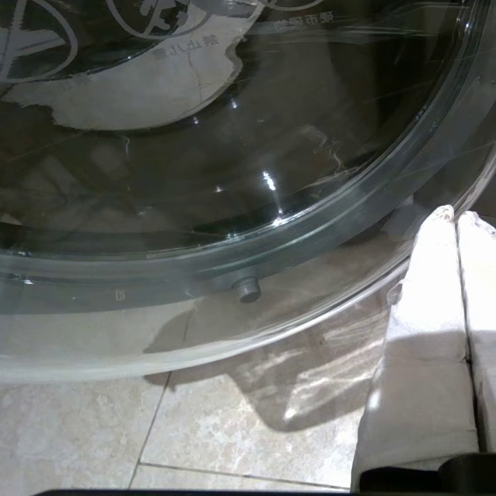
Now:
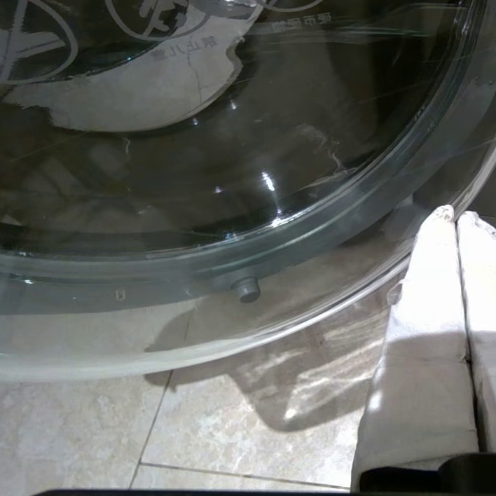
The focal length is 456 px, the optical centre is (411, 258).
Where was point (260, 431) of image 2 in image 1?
[259, 431]
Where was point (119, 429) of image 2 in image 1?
[118, 429]
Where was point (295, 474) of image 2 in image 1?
[295, 474]
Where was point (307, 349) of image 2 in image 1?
[307, 349]
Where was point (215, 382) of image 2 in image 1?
[214, 382]
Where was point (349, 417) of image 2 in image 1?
[349, 417]
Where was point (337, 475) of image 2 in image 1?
[336, 475]
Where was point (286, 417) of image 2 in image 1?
[285, 417]
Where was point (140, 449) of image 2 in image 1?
[139, 449]
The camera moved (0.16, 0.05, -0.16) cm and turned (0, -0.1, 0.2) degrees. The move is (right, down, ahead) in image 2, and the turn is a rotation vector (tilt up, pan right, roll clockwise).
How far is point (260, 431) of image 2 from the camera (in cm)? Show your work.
In image 1: (259, 431)
Lens distortion: small
With the camera's turn undone = (259, 431) rotated by (0, 0.1, -0.2) degrees = (260, 431)
Parallax in x = 260 − 260 = 0 px, too small to triangulate
Estimated depth ≈ 67.5 cm
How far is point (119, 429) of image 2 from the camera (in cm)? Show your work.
In image 1: (118, 429)
Lens distortion: small
With the camera's turn undone = (118, 429) rotated by (0, 0.1, -0.2) degrees = (120, 430)
Parallax in x = 120 − 119 = 1 px, too small to triangulate
Estimated depth ≈ 67.7 cm
